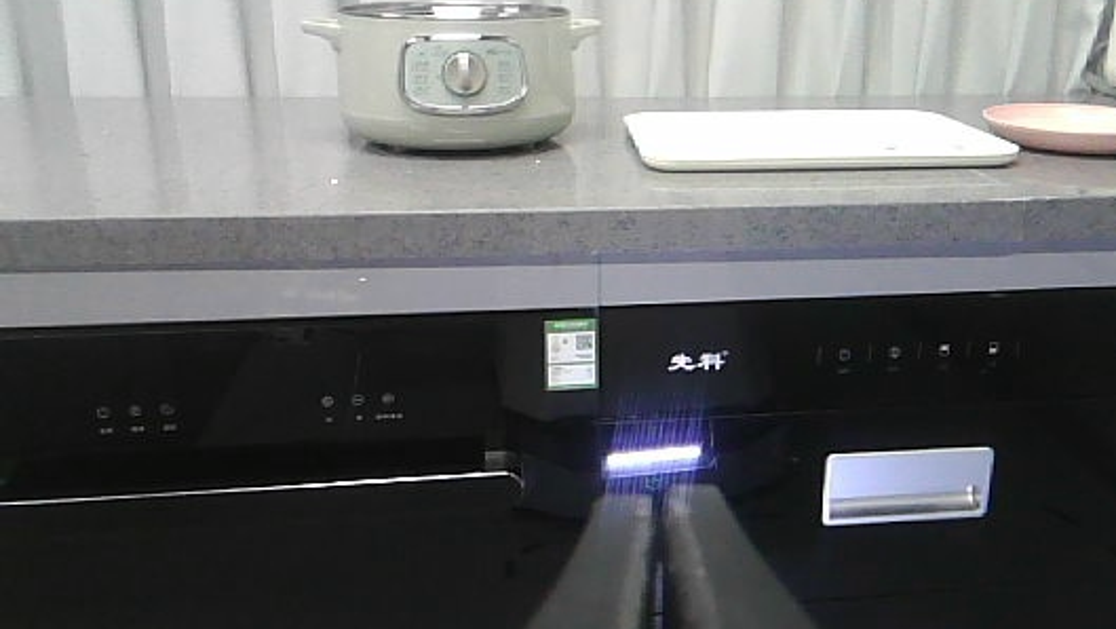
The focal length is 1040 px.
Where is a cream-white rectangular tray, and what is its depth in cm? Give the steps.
Position in the image: (671, 140)
Endpoints: (633, 140), (1003, 140)
Apparent size = 1003 - 633 = 370 px
Real size ≈ 38.2 cm
Distance from the camera = focal length · real size / apparent size = 1040 · 38.2 / 370 = 107.4 cm
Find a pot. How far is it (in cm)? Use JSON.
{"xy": [433, 72], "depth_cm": 98.1}
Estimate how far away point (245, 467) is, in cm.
89.0
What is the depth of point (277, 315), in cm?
85.2
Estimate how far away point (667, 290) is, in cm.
89.6
